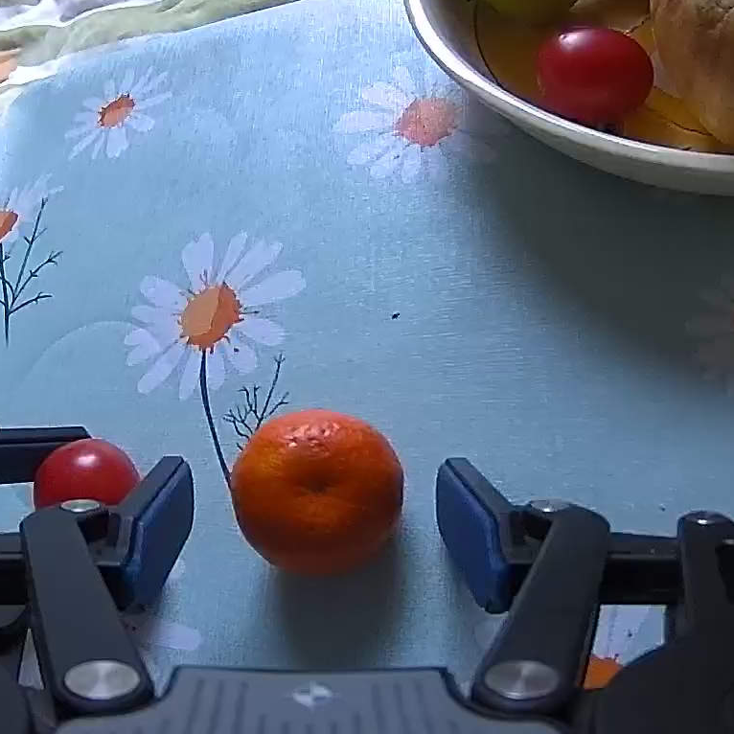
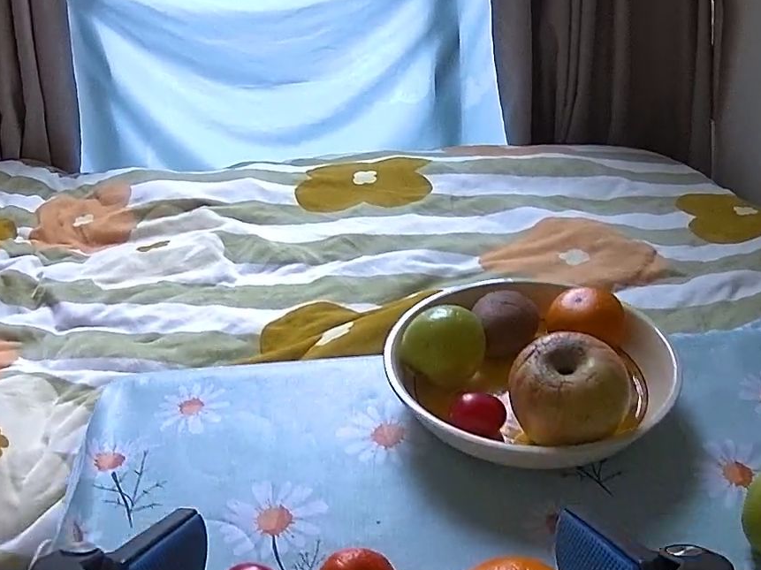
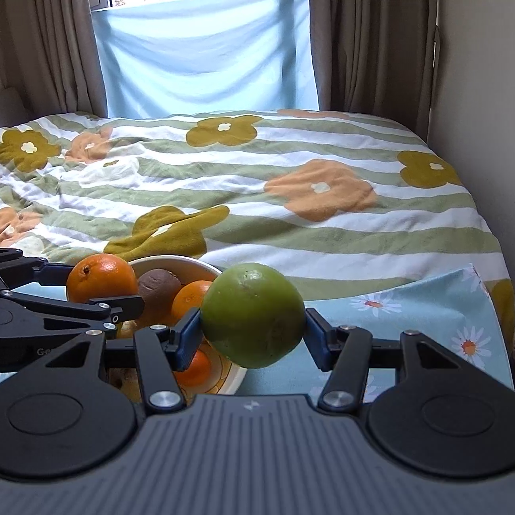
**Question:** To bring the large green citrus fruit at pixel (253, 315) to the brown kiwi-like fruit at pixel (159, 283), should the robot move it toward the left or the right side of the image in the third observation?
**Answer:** left

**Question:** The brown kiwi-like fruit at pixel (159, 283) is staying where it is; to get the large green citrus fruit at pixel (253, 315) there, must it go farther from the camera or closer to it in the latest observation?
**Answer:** farther

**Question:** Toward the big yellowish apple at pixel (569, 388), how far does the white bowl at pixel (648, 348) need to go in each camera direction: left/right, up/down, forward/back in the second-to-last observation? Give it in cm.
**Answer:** 8.6 cm to the left, 2.5 cm down, 9.0 cm back

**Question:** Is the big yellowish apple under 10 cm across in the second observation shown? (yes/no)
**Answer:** yes

